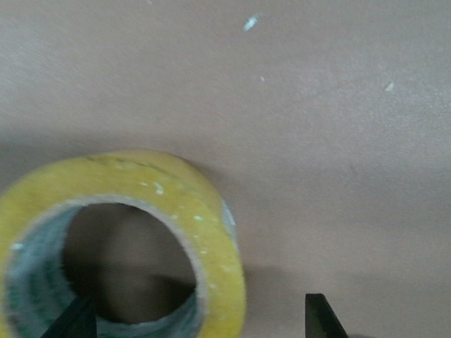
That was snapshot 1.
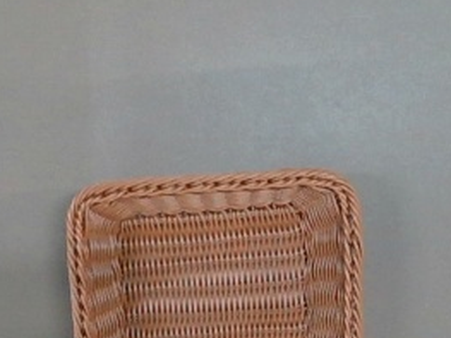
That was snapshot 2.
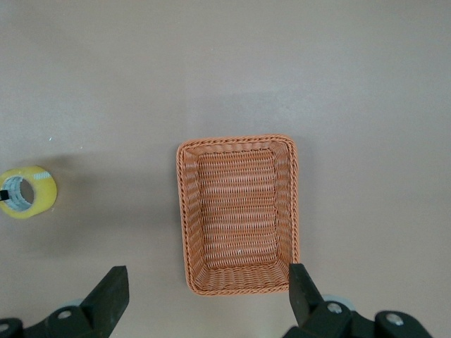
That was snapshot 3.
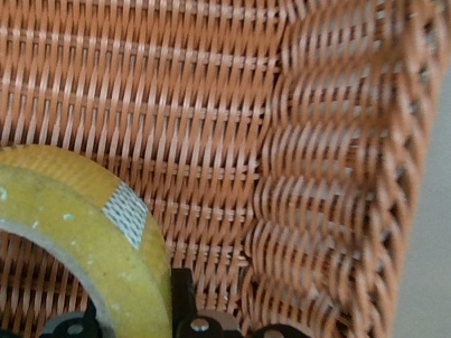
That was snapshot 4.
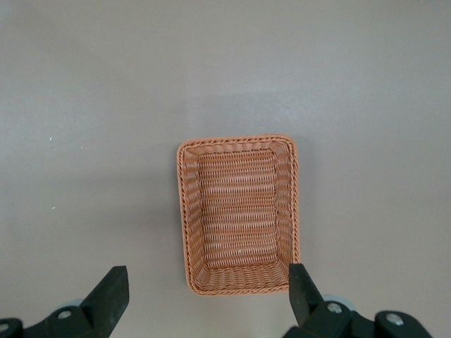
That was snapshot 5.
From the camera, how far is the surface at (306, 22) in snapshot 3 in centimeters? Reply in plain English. The image puts the surface at (306, 22) in snapshot 3 at a depth of 56.3 cm.
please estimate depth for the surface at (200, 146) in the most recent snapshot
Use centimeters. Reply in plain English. From where the picture was taken, the surface at (200, 146) in the most recent snapshot is about 56.7 cm away.
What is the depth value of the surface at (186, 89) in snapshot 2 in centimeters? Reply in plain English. The surface at (186, 89) in snapshot 2 has a depth from the camera of 60.3 cm.
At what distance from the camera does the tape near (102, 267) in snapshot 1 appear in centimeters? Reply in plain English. The camera sees the tape near (102, 267) in snapshot 1 at a depth of 17.2 cm.
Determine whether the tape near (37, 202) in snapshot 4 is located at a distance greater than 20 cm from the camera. no
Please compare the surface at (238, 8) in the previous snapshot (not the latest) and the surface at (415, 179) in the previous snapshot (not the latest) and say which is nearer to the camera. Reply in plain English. Between the surface at (238, 8) in the previous snapshot (not the latest) and the surface at (415, 179) in the previous snapshot (not the latest), the one closer to the camera is the surface at (415, 179) in the previous snapshot (not the latest).
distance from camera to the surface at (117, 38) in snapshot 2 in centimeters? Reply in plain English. The surface at (117, 38) in snapshot 2 is at a depth of 59.9 cm.
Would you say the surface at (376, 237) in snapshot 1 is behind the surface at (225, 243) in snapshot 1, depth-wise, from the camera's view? yes
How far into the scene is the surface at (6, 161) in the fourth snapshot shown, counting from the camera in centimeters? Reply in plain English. The depth of the surface at (6, 161) in the fourth snapshot shown is 11.4 cm.
